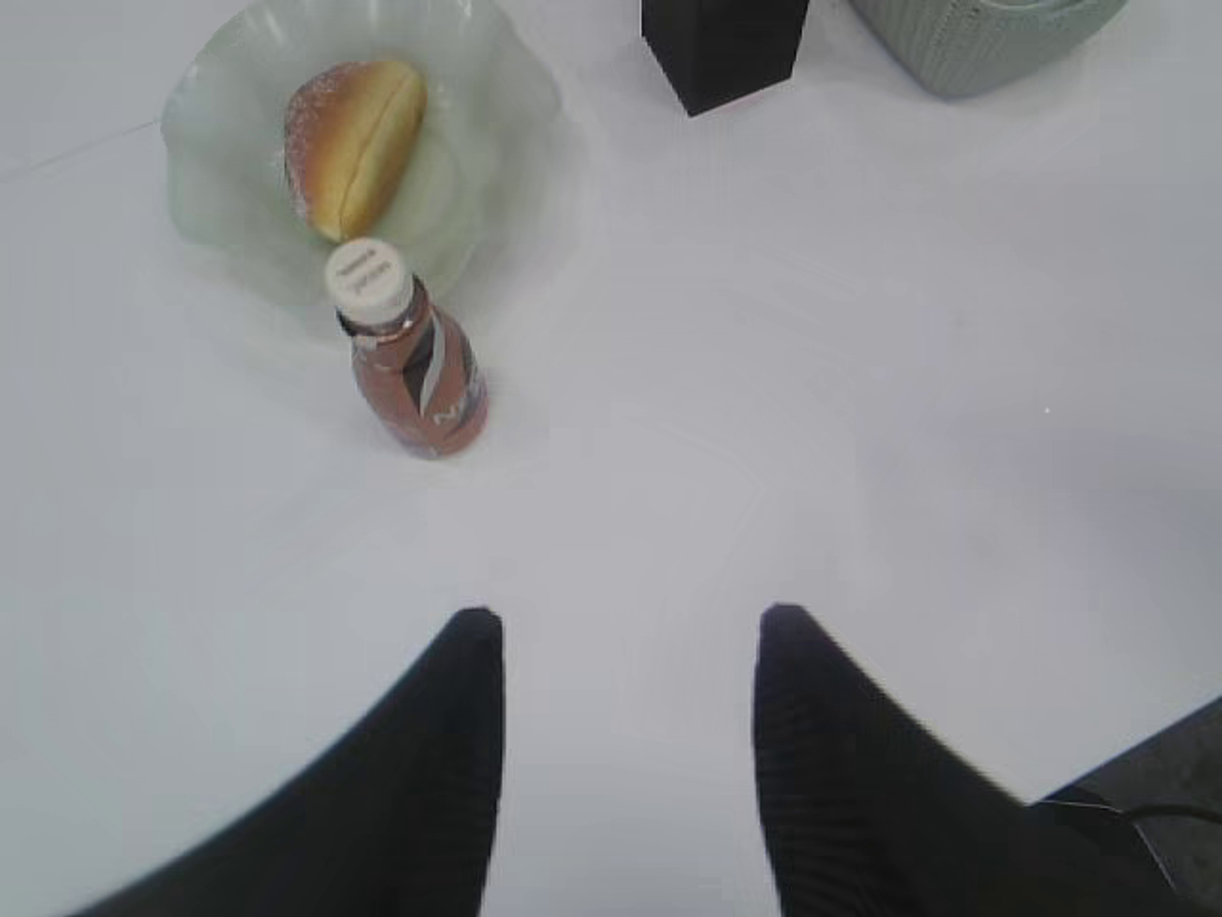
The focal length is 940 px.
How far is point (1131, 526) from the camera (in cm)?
49.5
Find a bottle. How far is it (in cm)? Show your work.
Position in the image: (413, 362)
Opposite edges: (356, 377), (448, 316)
Apparent size = sqrt((448 - 356)^2 + (377 - 316)^2) = 110 px
True size ≈ 5.0 cm
Distance from the camera = focal length * true size / apparent size = 940 * 5.0 / 110 = 42.7 cm
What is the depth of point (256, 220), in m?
0.53
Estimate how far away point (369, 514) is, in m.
0.50
